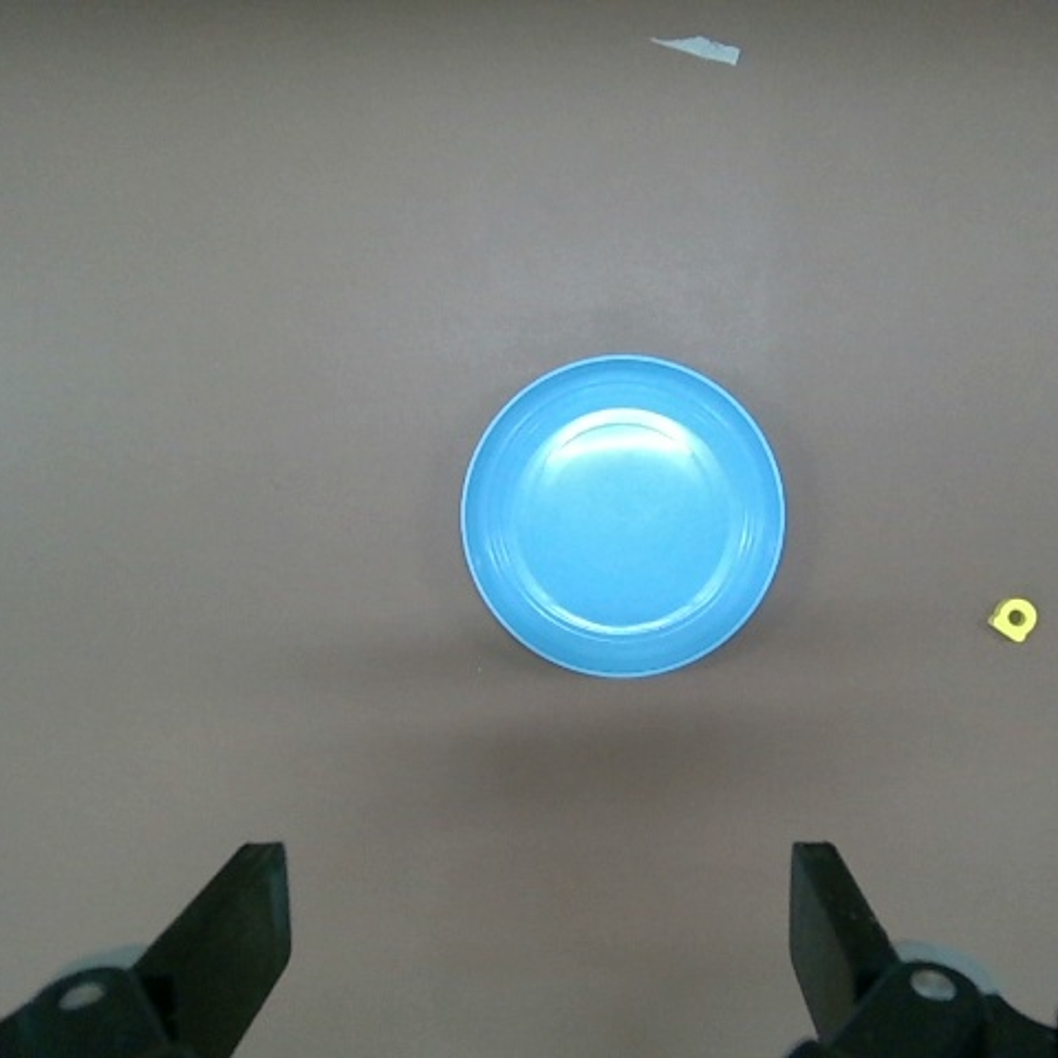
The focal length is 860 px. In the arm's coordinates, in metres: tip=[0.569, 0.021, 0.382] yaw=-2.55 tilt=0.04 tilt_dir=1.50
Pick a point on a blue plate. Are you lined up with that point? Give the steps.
Blue plate: at (624, 494)
Spot straight below the gripper: (595, 563)
Gap right in the picture ~ 0.020 m
Gap up in the picture ~ 0.043 m
Picture right, in the arm's axes = (cos(yaw), sin(yaw)) = (cos(-2.55), sin(-2.55)) = (-0.830, -0.558)
Picture up, in the arm's axes = (-sin(yaw), cos(yaw)) = (0.558, -0.830)
Move = gap right * picture right + gap up * picture up = 0.020 * (-0.830, -0.558) + 0.043 * (0.558, -0.830) = (0.007, -0.047) m
New position = tip + move = (0.569, 0.021) + (0.007, -0.047) = (0.576, -0.026) m
Length of the move = sqrt(0.007**2 + (-0.047)**2) = 0.048 m
Lined up (within 0.02 m)? 0.048 >= 0.02, so no
